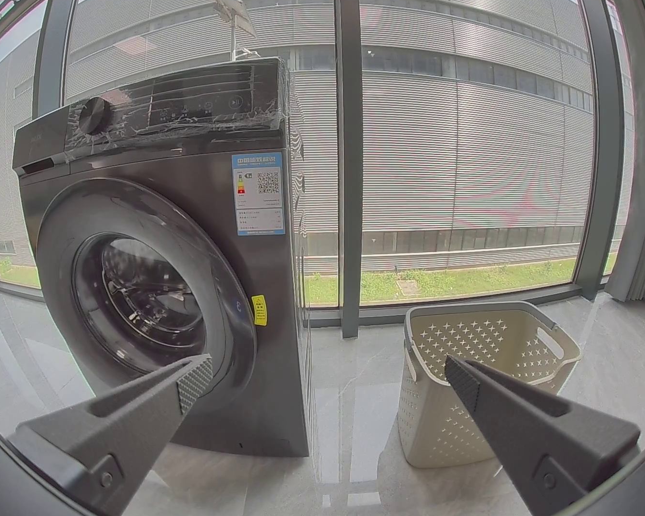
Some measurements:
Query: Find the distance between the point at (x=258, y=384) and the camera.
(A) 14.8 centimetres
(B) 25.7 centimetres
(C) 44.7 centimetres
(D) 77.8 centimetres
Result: C
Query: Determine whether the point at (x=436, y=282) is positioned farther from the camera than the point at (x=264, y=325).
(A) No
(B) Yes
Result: B
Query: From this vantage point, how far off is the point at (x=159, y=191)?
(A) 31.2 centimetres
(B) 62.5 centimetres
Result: A
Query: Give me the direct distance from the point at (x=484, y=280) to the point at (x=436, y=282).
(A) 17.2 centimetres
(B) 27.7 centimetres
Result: B
